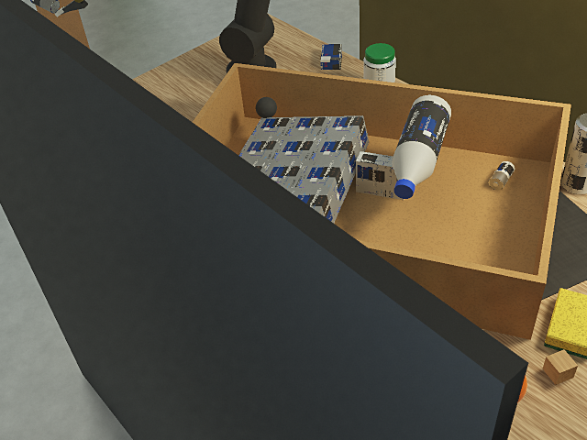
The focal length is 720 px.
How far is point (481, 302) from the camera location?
39.19 inches

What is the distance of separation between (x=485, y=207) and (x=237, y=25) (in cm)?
60.0

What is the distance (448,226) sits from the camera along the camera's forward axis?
1178 mm

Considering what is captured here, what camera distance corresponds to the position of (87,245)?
1.026 meters

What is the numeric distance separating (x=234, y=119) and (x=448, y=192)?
1.420 feet

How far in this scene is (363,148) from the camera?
1265mm

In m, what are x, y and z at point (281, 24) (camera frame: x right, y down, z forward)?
(-0.029, -0.463, 1.695)

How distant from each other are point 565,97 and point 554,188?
0.645 meters

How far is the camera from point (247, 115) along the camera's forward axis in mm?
1431

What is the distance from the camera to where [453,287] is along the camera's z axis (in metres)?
0.994

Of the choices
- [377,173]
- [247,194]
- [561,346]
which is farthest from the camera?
[377,173]

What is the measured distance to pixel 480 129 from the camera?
50.15 inches

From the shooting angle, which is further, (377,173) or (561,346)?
(377,173)

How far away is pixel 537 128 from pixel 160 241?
765 millimetres

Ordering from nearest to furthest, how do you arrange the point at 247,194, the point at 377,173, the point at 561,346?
the point at 247,194
the point at 561,346
the point at 377,173

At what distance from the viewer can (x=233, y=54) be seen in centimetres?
145.2

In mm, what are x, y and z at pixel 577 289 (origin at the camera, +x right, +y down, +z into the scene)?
(415, 101, 1074)

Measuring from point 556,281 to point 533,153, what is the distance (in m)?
0.281

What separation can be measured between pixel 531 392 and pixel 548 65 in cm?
89.9

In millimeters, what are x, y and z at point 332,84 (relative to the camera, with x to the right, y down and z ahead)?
(71, -246, 1311)

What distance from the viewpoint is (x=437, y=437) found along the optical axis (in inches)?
18.67
